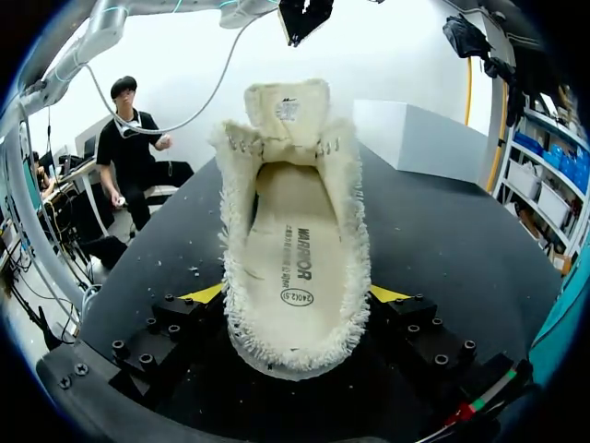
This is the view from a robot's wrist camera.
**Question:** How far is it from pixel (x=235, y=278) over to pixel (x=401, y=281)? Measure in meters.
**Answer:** Somewhere around 0.124 metres.

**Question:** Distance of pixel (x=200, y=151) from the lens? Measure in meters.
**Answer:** It's about 1.451 metres away.

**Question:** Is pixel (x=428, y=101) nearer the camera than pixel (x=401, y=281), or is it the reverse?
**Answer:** Pixel (x=401, y=281) sits closer.

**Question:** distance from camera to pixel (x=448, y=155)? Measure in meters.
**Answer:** The camera is 0.323 metres from pixel (x=448, y=155).

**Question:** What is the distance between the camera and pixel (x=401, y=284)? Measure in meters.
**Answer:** Looks like 0.129 metres.

